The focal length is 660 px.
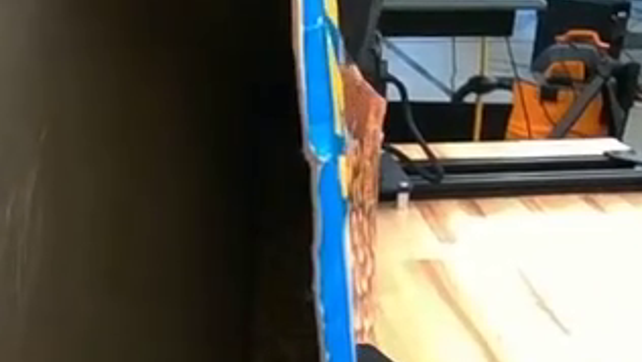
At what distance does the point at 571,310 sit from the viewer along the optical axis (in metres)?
0.521

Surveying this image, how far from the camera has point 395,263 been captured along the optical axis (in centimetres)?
58.3

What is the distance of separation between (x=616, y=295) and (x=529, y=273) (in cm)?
7.0

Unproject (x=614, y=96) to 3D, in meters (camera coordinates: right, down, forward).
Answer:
(1.289, -0.362, 3.027)

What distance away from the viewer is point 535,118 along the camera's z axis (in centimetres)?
284.0

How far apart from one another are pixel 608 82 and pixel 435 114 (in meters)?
1.768

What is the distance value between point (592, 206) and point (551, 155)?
0.129 meters

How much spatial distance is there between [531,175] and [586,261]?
17.4 cm

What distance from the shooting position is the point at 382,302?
0.522 metres

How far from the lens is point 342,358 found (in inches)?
2.87

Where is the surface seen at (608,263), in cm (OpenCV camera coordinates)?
(25.6, 7.4, 59.6)

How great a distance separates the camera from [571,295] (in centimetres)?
54.1

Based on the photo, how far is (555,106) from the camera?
291.5 cm

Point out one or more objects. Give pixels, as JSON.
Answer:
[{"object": "brown cardboard", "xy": [92, 192]}]

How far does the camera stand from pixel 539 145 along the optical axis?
0.875m
